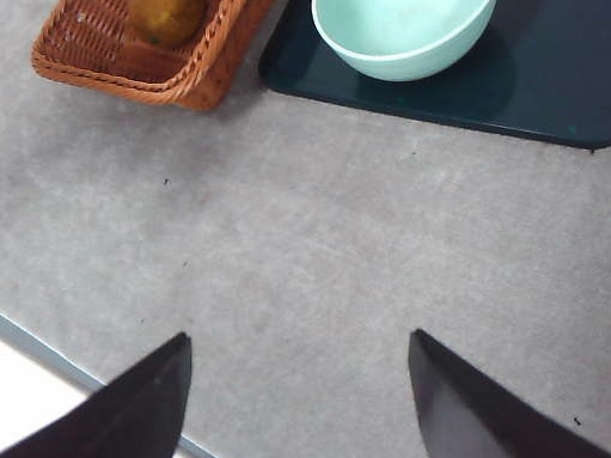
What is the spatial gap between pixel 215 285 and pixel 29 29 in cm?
40.5

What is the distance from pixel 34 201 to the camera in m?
0.474

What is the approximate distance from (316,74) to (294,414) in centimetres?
24.3

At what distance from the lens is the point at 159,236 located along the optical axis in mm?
409

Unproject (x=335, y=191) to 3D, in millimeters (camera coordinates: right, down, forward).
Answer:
(20, -25, 367)

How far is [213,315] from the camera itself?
36.6 cm

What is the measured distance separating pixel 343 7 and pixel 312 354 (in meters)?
0.236

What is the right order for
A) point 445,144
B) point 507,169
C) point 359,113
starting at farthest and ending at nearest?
point 359,113
point 445,144
point 507,169

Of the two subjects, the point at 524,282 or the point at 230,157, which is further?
the point at 230,157

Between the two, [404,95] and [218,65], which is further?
[218,65]

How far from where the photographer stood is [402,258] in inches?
13.06

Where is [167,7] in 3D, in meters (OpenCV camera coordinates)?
(-0.109, -0.176, 0.426)

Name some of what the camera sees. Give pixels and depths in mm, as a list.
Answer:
- dark tray [574, 65]: 334 mm

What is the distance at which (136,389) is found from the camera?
9.4 cm

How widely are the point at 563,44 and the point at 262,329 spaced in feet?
0.862

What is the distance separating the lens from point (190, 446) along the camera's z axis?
0.343 meters

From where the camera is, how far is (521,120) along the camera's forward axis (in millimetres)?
332

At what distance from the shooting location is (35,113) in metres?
0.521
